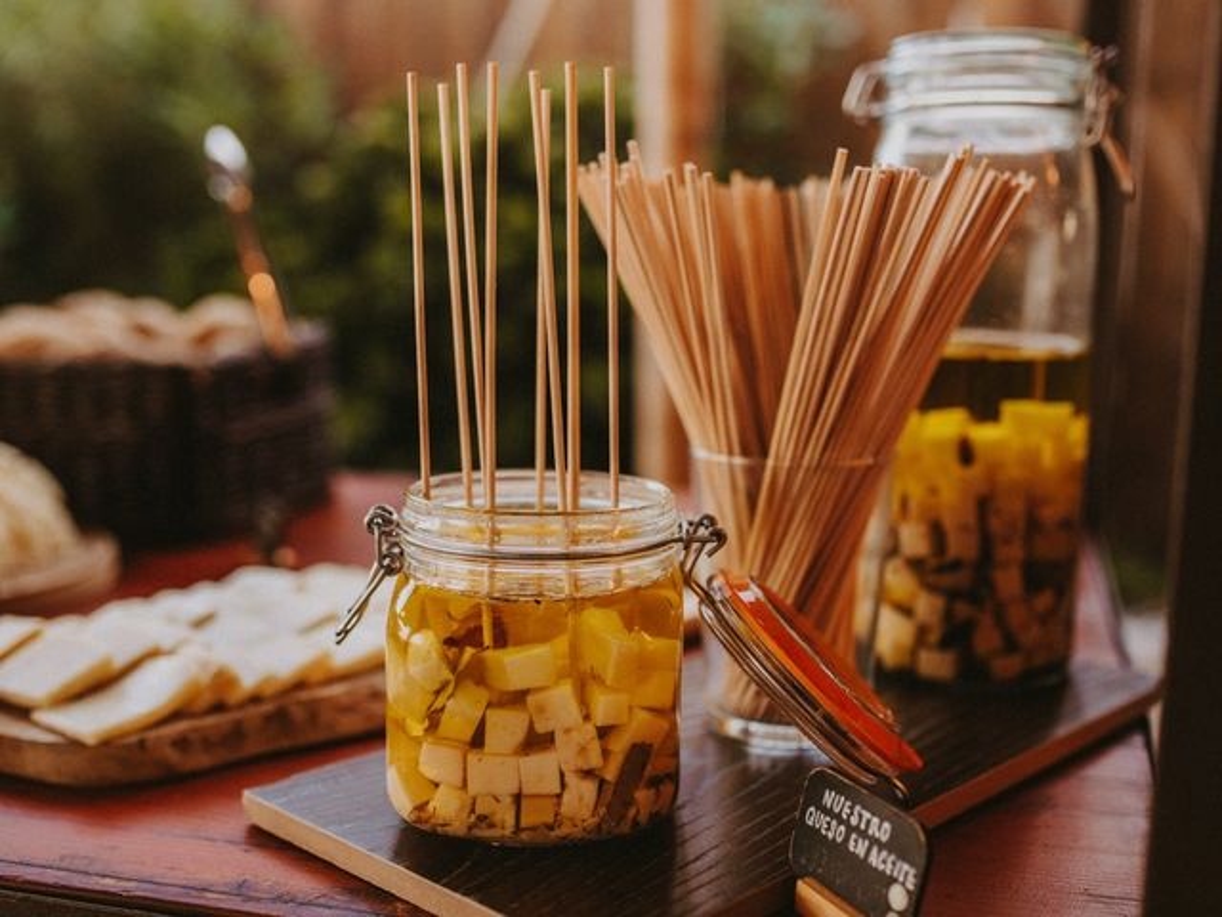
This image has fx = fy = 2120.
camera depth of the metal serving utensil	135.0 centimetres
length of the glass jar lid at (976, 71)	10.6 centimetres
the glass jar lid at (976, 71) camera range	90.4 centimetres
the large glass jar with lid at (993, 362) tip-to-tip length	27.9 centimetres
the metal serving utensil at (247, 232) → the large glass jar with lid at (993, 362) length	60.5 centimetres
